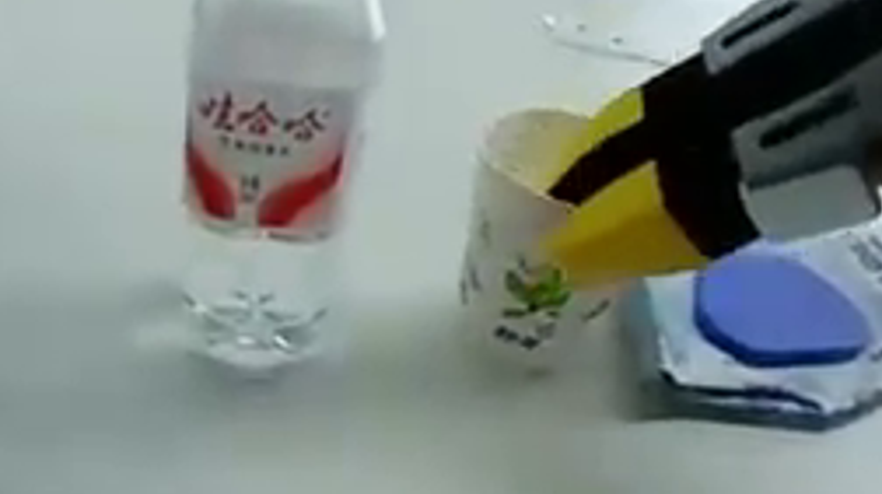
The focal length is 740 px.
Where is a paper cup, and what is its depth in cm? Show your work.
Position in the image: (523, 310)
Edge pixels: (507, 118), (546, 370)
Apparent size = √((546 − 507)² + (370 − 118)²) = 255 px
Actual size ≈ 9.3 cm
Depth = focal length × actual size / apparent size = 740 × 9.3 / 255 = 27.0 cm
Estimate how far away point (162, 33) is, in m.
0.396
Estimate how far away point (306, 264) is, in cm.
21.5
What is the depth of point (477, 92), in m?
0.449
